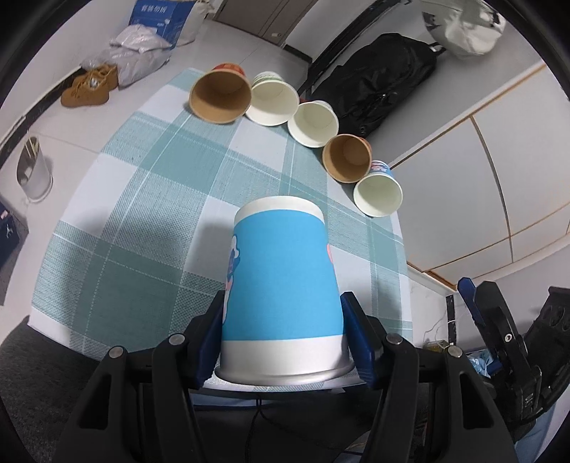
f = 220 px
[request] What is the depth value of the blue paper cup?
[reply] Maybe 84mm.
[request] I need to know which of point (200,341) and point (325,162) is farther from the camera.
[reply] I'd go with point (325,162).
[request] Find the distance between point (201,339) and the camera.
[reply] Around 74mm.
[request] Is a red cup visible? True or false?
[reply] true
